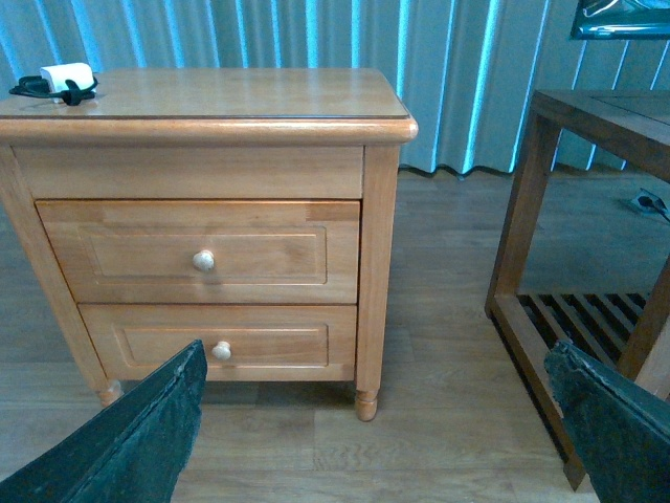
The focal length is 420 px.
For the wooden nightstand @ x=207, y=204 to be centred across the width of the image, it must move to the right.
Keeping the gripper fixed, to line up with it the drawer @ x=285, y=252 would have to be pushed in this view to the right.
